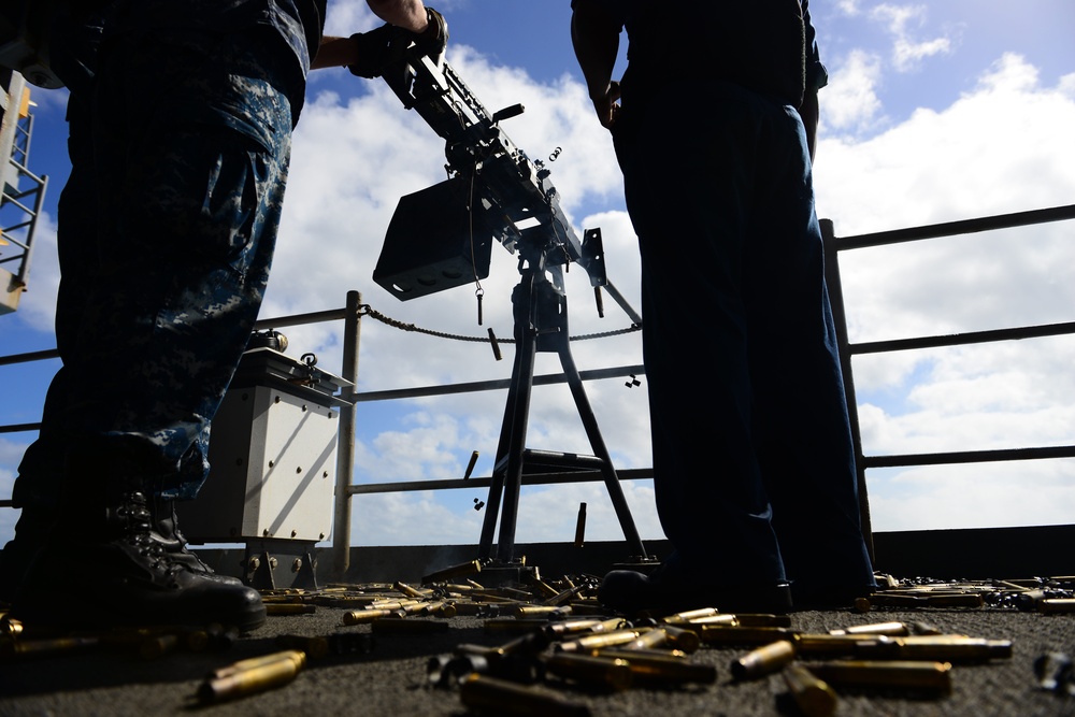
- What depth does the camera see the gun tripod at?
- About 79.4 inches.
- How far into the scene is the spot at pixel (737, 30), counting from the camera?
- About 51.5 inches.
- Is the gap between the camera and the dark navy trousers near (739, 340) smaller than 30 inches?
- No.
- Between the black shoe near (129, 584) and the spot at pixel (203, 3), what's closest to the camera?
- The black shoe near (129, 584).
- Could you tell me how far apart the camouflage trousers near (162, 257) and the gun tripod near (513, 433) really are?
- About 42.7 inches.
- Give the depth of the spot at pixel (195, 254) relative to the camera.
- About 43.7 inches.
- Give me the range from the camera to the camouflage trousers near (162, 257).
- About 42.9 inches.
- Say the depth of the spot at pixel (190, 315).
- About 43.0 inches.
